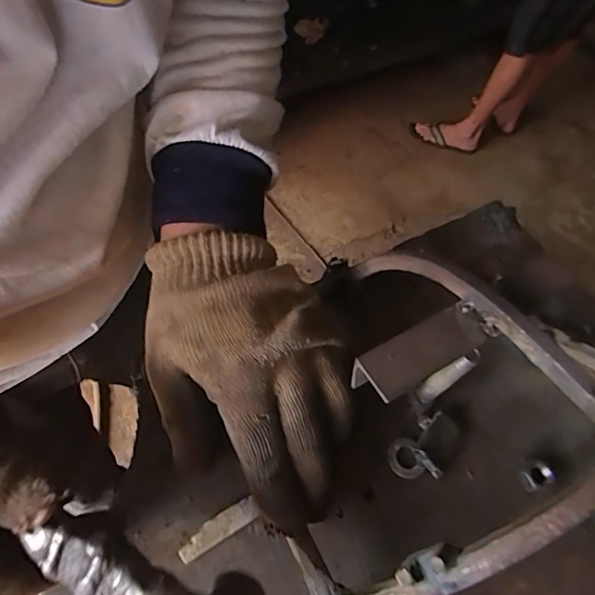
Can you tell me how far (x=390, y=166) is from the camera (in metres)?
1.702

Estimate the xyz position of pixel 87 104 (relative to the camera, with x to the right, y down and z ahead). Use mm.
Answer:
(-100, -92, 224)

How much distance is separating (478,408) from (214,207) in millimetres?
216

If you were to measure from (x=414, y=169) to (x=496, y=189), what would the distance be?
29.7 cm

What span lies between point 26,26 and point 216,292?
0.136m

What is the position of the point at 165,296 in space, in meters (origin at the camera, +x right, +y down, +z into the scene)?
(-0.072, -0.001, 0.255)

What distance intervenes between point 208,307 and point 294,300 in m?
0.052

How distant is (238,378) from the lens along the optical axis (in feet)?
0.768

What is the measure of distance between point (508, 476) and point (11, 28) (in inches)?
13.49

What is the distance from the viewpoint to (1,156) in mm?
211

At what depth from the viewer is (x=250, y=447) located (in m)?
0.238

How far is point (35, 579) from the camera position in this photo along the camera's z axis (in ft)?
0.647

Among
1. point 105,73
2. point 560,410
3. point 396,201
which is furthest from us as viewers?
point 396,201

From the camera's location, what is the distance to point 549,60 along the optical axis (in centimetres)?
147.8

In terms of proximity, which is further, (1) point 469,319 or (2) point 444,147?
(2) point 444,147

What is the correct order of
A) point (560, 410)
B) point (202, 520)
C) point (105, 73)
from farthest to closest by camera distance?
point (560, 410)
point (202, 520)
point (105, 73)

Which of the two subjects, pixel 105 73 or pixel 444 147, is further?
pixel 444 147

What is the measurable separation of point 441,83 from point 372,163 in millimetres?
404

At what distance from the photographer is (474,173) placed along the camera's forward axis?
5.563 ft

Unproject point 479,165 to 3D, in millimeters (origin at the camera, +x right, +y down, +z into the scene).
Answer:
(674, -490, 1733)

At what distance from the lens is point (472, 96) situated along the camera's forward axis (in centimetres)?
170.2

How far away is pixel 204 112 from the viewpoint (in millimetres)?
268

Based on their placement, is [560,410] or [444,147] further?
[444,147]
